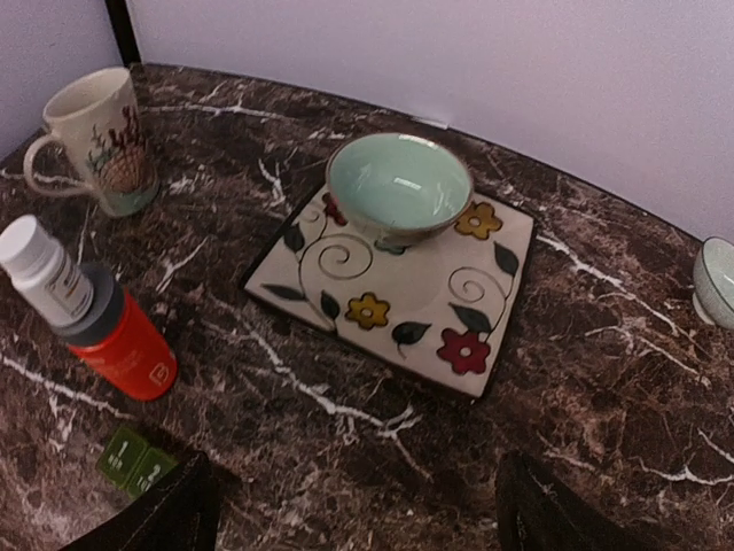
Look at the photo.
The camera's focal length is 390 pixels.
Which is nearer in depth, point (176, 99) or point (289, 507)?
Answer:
point (289, 507)
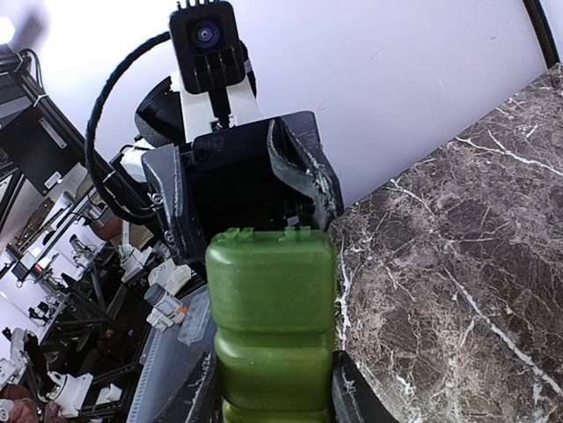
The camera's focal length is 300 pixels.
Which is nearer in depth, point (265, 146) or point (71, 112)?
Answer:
point (265, 146)
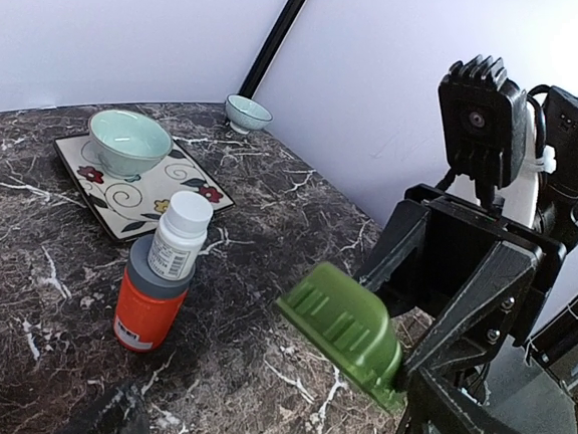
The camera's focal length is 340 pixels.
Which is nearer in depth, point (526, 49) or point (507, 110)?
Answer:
point (507, 110)
